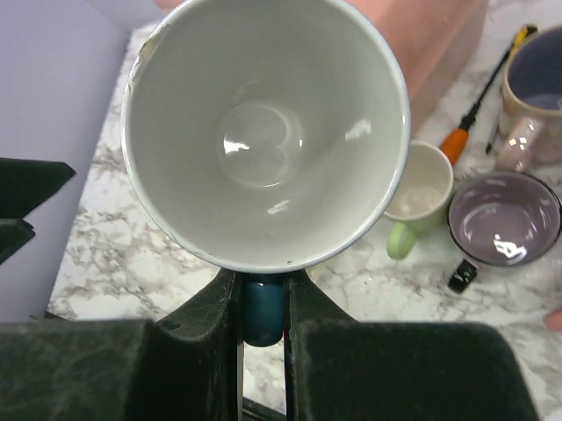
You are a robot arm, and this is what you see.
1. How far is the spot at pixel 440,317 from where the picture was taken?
38.3 cm
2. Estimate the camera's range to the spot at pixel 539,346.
33.5 cm
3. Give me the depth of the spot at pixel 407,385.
3.0 cm
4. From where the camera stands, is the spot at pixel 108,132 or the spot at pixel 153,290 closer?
the spot at pixel 153,290
